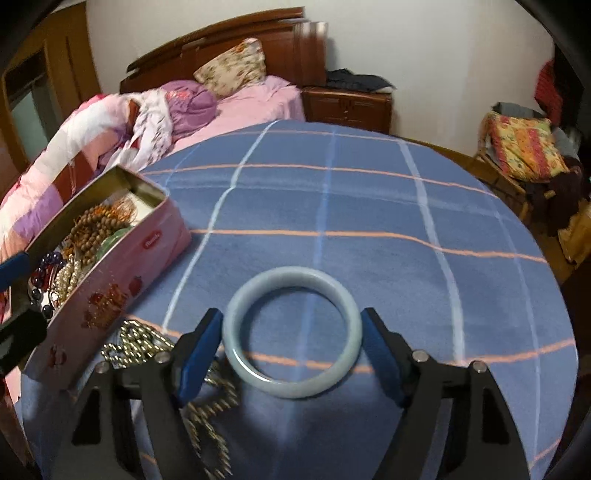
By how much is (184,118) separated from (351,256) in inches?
35.95

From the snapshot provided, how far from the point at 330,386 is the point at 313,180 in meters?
0.17

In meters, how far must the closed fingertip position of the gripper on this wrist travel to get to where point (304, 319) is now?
0.009

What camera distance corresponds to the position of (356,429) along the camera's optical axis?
85 mm

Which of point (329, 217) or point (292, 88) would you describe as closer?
point (329, 217)

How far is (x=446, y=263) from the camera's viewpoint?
136 millimetres

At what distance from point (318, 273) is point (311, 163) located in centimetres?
14.2

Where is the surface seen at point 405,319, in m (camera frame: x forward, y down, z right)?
(0.117, 0.039, 0.069)

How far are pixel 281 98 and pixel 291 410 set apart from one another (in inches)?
48.92

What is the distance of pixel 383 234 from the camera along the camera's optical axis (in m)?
0.16

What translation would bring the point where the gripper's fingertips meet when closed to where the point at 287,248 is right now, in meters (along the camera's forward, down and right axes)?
(0.031, -0.039, -0.002)

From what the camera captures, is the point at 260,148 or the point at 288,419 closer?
the point at 288,419

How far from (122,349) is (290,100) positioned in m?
1.25

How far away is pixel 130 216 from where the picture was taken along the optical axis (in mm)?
199

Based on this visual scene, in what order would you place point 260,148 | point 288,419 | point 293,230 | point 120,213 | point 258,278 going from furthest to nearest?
point 260,148
point 120,213
point 293,230
point 258,278
point 288,419

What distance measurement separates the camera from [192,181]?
22.8 centimetres

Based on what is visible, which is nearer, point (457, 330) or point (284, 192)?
point (457, 330)

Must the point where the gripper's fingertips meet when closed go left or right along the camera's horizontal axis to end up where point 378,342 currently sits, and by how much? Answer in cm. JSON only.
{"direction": "right", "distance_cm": 3.8}

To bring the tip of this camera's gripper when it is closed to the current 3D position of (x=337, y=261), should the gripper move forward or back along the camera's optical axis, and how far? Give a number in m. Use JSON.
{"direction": "forward", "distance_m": 0.019}

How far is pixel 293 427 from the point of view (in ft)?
0.30

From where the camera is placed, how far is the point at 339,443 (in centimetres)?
8.2

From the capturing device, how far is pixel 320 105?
111.7 centimetres

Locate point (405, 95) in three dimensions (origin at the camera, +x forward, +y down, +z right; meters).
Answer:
(1.161, -1.117, 0.836)

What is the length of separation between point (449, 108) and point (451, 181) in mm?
1658

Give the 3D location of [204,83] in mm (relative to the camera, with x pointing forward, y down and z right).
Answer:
(1081, -1088, -541)

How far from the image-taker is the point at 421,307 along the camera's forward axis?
0.388 feet

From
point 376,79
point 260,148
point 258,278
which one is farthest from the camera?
point 376,79
